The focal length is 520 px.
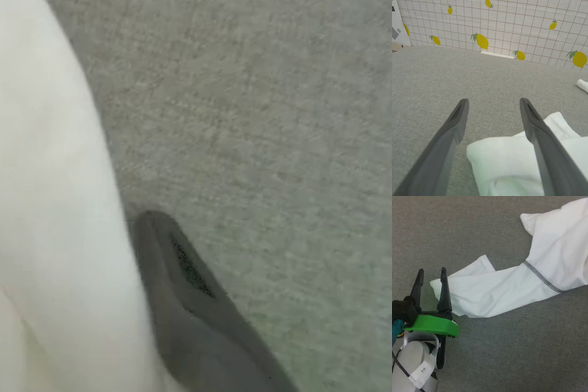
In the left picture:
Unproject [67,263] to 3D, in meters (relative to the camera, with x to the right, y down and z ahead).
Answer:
(-0.021, 0.012, 0.089)

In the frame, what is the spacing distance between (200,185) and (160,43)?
0.028 metres

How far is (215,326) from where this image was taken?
8.3 centimetres

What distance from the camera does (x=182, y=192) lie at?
3.98 inches

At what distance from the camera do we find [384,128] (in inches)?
4.45

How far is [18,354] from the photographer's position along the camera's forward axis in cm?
8.7

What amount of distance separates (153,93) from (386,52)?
0.148 feet

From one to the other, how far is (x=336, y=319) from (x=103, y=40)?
66mm

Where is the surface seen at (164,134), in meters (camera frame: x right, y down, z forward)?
(-0.006, -0.011, 0.101)

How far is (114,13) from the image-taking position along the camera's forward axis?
0.100 m

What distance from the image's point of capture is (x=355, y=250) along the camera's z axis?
0.358 ft

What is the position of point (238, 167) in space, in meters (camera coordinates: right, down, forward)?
(0.007, -0.005, 0.104)

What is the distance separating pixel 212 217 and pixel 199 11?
0.040 m

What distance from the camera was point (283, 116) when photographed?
108 mm

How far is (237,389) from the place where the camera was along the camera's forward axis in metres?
0.075

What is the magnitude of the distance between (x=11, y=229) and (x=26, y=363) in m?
0.023

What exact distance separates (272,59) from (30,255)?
59 millimetres

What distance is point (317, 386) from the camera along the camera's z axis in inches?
4.17
